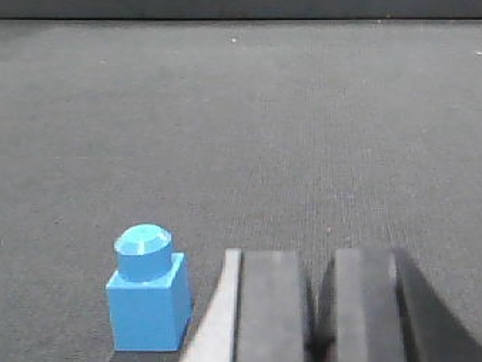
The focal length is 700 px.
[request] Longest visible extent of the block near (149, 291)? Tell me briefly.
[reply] It comes to about 63 mm.
